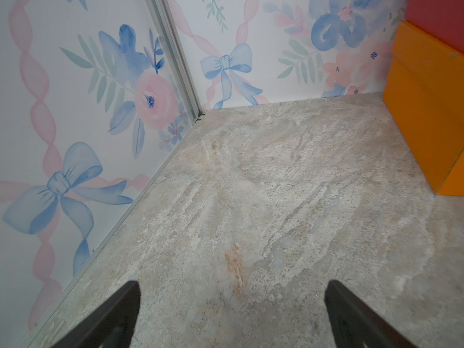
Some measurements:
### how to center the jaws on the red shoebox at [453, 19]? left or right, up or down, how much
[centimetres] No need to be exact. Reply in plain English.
Adjust 23 centimetres to the right and 13 centimetres up.

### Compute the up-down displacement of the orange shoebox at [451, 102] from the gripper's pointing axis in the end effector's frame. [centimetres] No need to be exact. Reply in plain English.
6 centimetres up relative to the gripper axis.

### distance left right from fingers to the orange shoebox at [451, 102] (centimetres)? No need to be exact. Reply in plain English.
Maybe 22 centimetres to the right.

